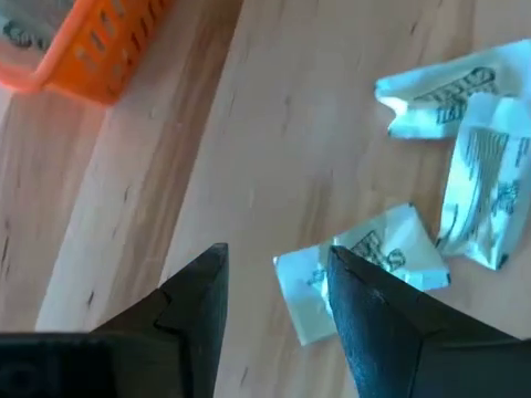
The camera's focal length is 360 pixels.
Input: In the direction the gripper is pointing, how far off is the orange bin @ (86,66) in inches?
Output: That'd be 1.1 in.
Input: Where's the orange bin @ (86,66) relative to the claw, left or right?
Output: The answer is left.
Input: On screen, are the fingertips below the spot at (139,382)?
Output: No.
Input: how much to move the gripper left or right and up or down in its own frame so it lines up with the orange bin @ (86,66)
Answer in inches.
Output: Move 2.5 in left and 2.2 in up.
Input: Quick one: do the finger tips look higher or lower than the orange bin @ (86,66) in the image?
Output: In the image, the finger tips appear lower than the orange bin @ (86,66).
